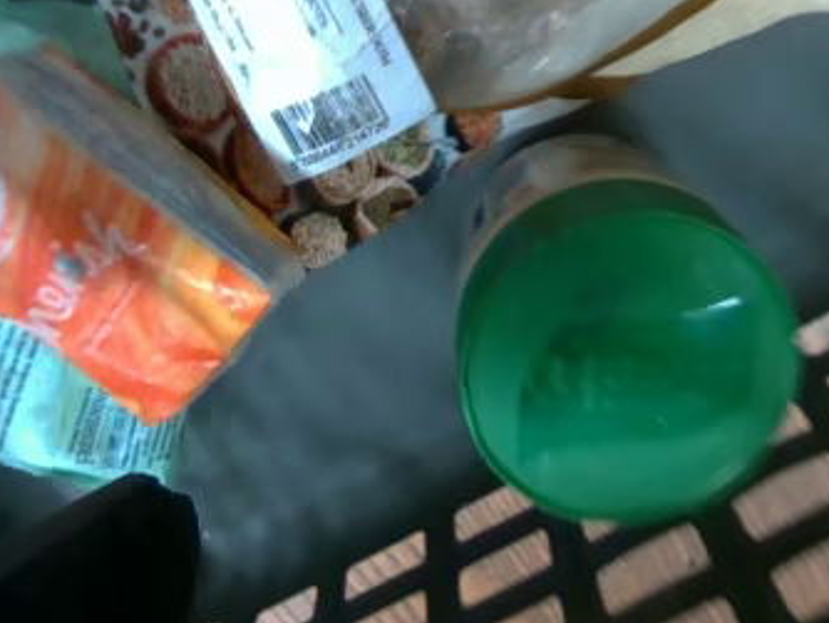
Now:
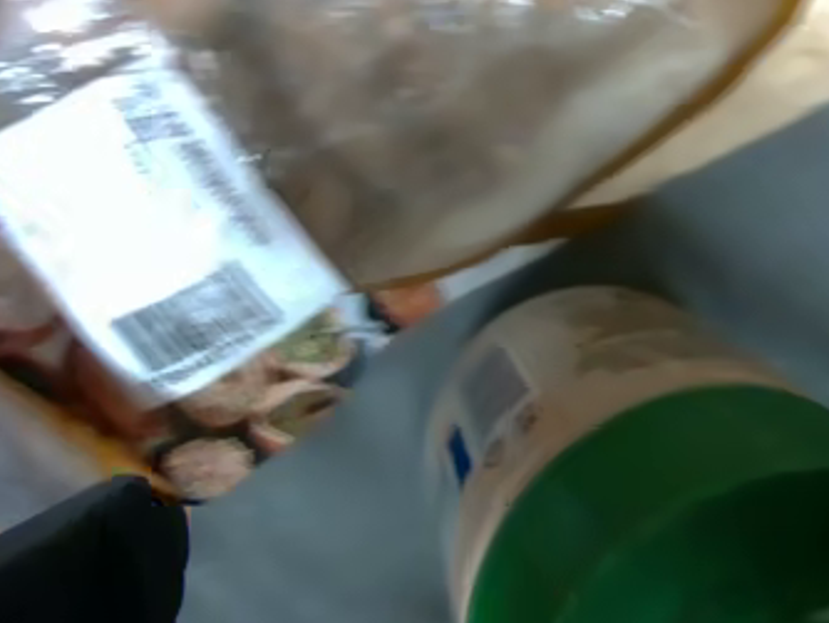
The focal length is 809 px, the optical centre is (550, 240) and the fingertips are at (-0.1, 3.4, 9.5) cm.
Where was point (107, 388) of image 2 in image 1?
[258, 169]
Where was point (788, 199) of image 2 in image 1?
[755, 89]
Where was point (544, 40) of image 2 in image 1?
out of view
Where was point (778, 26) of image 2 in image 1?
out of view
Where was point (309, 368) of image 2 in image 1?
[401, 168]
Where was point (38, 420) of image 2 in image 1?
[213, 181]
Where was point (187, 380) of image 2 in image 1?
[318, 163]
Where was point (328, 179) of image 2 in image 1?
[435, 24]
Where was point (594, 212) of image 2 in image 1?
[613, 80]
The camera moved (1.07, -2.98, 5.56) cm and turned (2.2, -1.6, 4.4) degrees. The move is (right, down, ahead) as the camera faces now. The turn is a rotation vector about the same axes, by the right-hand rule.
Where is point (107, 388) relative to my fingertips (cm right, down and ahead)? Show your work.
In image 1: (258, 169)
Lens distortion: small
Corrected for the turn = (258, 169) rotated by (-2.2, 1.6, -4.4) degrees = (281, 222)
Parallax in x = 281 − 107 = 174 px
Pixels from centre = 281 − 550 = -269 px
Depth = (focal length × move right − pixels from centre × move ahead) / parallax = (809 × 1.07 − (-269) × 5.56) / 174 = (865.63 − (-1495.64)) / 174 = 2361.27 / 174 = 13.6 cm
Right of the camera = (x − centre x) × depth / focal length = (107 − 550) × 13.6 / 809 = -7.4 cm
Down from the camera = (y − centre y) × depth / focal length = (388 − 240) × 13.6 / 809 = 2.5 cm
Offset = (right, down, depth) − fingertips = (-7.4, 2.5, 13.6) − (-0.1, 3.4, 9.5) = (-7.3, -0.9, 4.1) cm
Between the fingers? no
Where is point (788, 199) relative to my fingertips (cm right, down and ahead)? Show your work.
In image 1: (755, 89)
Lens distortion: small
Corrected for the turn = (755, 89) rotated by (-2.2, 1.6, -4.4) degrees = (767, 104)
Parallax in y = 104 − 199 = -95 px
Pixels from centre = 104 − 240 = -136 px
Depth = (focal length × move down − pixels from centre × move ahead) / parallax = (809 × (-2.98) − (-136) × 5.56) / (-95) = (-2410.82 − (-756.16)) / (-95) = -1654.66 / (-95) = 17.4 cm
Right of the camera = (x − centre x) × depth / focal length = (788 − 550) × 17.4 / 809 = 5.1 cm
Down from the camera = (y − centre y) × depth / focal length = (199 − 240) × 17.4 / 809 = -0.9 cm
Offset = (right, down, depth) − fingertips = (5.1, -0.9, 17.4) − (-0.1, 3.4, 9.5) = (5.2, -4.3, 7.9) cm
Between the fingers? no
